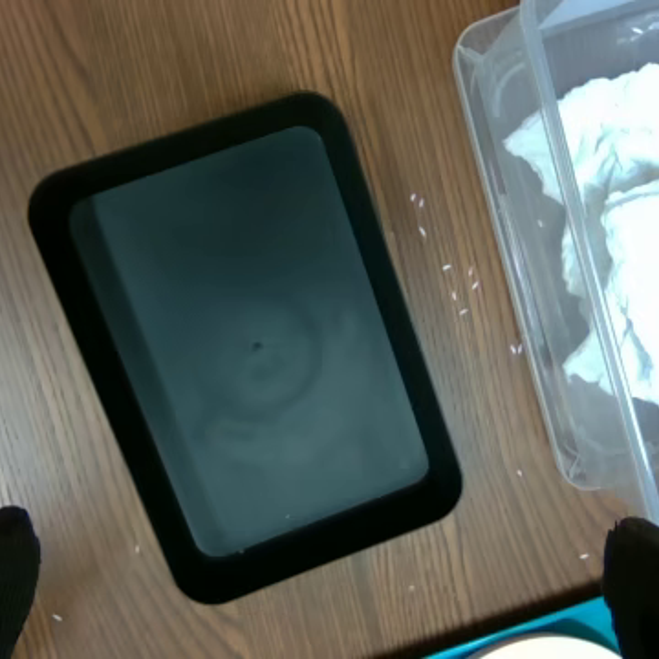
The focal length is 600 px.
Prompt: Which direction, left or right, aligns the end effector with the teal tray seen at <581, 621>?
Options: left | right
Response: right

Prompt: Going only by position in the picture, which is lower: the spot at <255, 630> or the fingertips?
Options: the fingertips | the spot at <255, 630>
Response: the spot at <255, 630>

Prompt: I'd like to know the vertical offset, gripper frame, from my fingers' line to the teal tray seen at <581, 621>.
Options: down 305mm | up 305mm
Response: down 305mm

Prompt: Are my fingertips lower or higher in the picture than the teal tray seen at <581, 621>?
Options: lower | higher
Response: higher

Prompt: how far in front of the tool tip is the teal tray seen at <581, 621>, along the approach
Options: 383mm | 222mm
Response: 222mm

